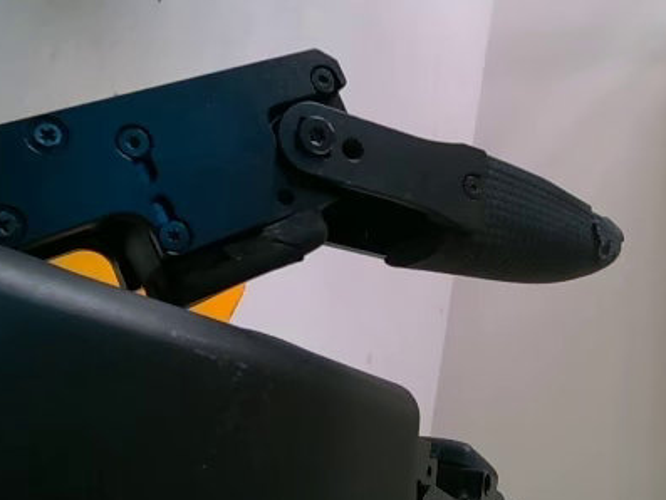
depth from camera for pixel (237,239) Approximately 86 mm.
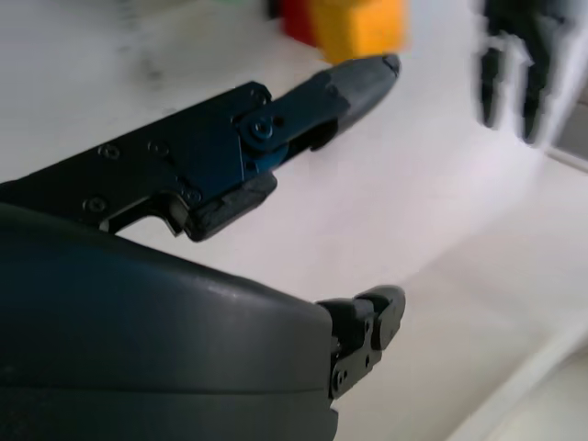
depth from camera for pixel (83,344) Approximately 50 mm.
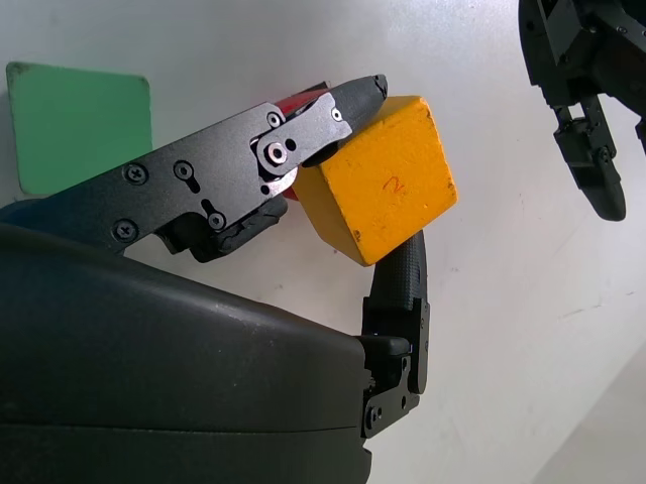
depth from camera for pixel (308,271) Approximately 279 mm.
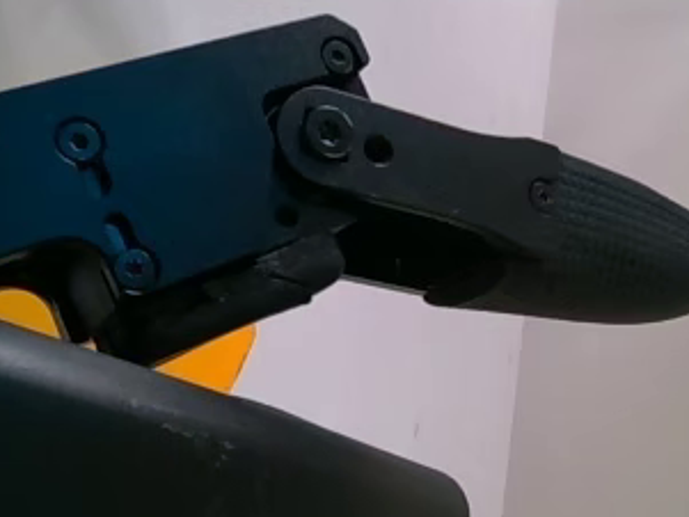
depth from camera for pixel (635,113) Approximately 742 mm.
